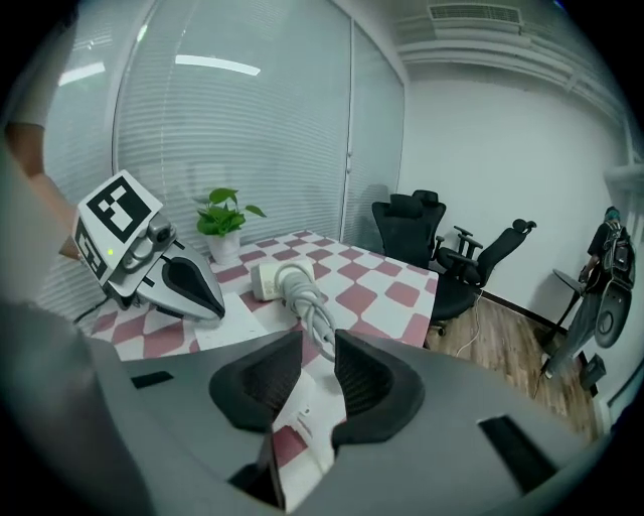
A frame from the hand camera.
[request] So which is further, the potted plant at [226, 217] or pixel [352, 141]?
[reply] pixel [352, 141]
[request] Checking: how far is pixel [393, 325] from the potted plant at [226, 217]? In centimetres, please. No need to be exact. Just the number.
[reply] 48
[request] For the log: distance between pixel [352, 141] and pixel [236, 300]? In centimetres, please. No need to be exact. Just the number.
[reply] 111
[request] Compare pixel [236, 300] with pixel [213, 287]: which one is closer to the camera?
[reply] pixel [213, 287]
[request] Which is at less depth: pixel [393, 325] or pixel [273, 171]?
[reply] pixel [393, 325]
[request] Of pixel [414, 205] and pixel [294, 195], which one is farther from the camera?
[reply] pixel [414, 205]
